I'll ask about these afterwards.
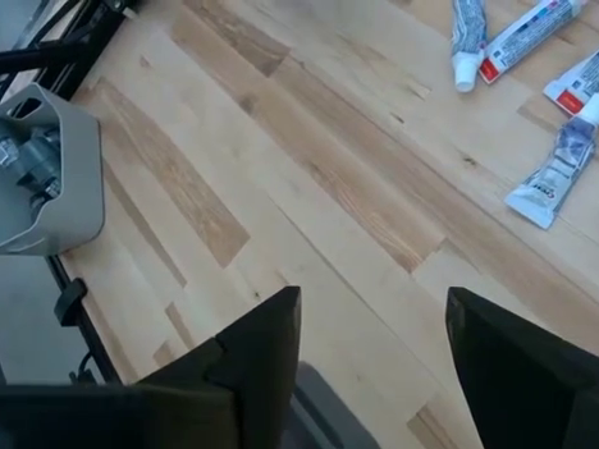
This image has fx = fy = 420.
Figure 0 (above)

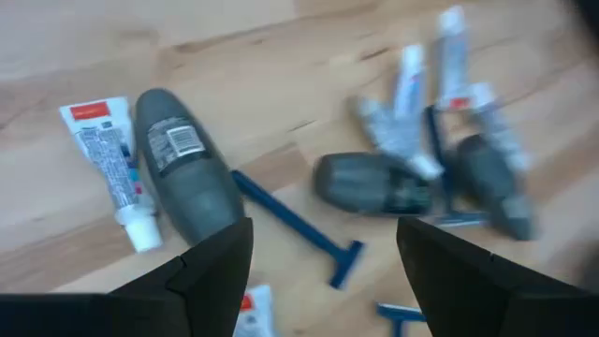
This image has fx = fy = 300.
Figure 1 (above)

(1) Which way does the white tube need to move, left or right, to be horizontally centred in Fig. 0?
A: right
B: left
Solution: B
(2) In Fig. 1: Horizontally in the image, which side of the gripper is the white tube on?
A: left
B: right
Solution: A
